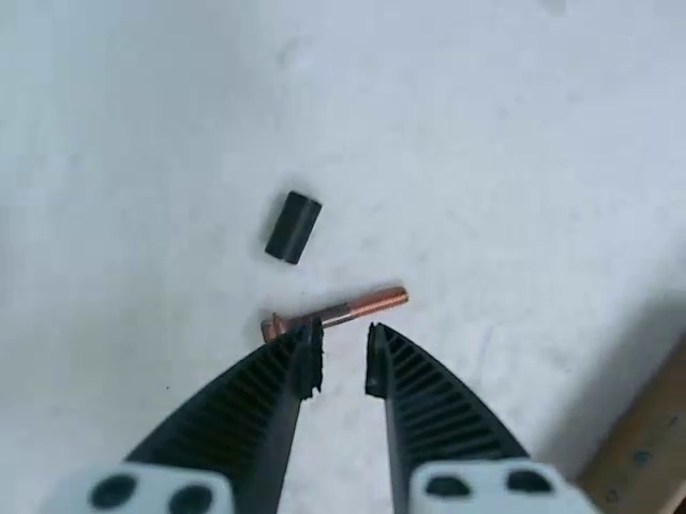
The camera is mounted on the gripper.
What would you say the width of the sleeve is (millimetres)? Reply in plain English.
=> The real-world width of the sleeve is close to 18 mm.
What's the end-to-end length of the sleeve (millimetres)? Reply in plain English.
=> The actual length of the sleeve is close to 33 mm.
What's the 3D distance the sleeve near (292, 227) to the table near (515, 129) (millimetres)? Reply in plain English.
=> The Euclidean distance from the sleeve to the table measures 125 mm.
